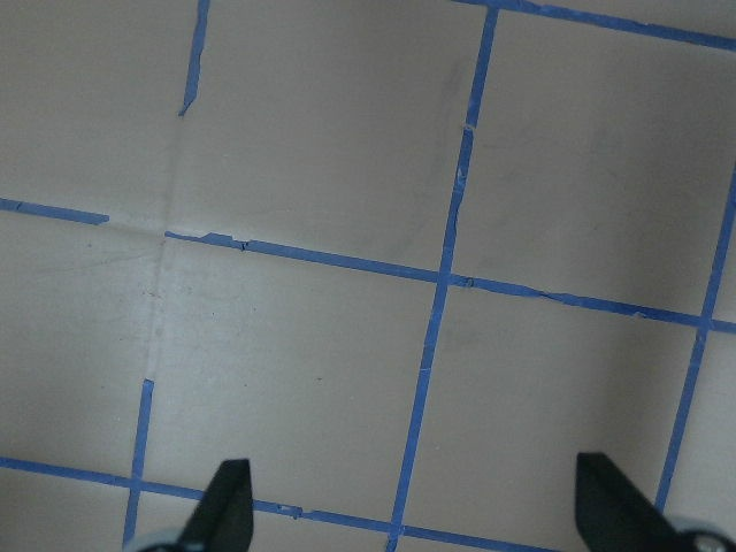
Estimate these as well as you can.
**Question:** What's the camera depth reading for the point at (55, 220)?
**Answer:** 46.9 centimeters.

**Question:** What's the camera depth reading for the point at (33, 162)?
**Answer:** 46.4 centimeters.

**Question:** What's the camera depth reading for the point at (31, 184)?
**Answer:** 46.6 centimeters.

